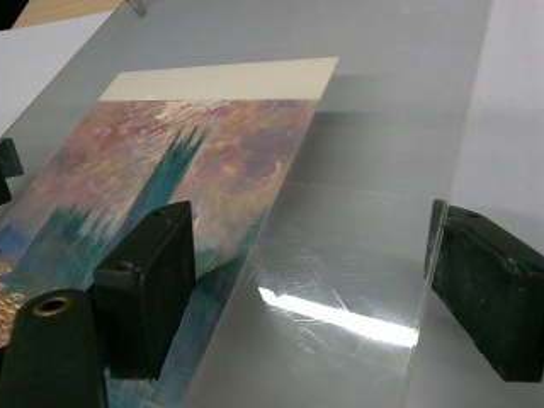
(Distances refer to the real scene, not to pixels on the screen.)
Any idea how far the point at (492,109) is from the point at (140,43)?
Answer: About 9.1 in
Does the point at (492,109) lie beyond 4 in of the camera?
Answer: Yes
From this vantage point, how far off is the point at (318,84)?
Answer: About 5.2 in
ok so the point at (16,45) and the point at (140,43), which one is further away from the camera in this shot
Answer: The point at (16,45)
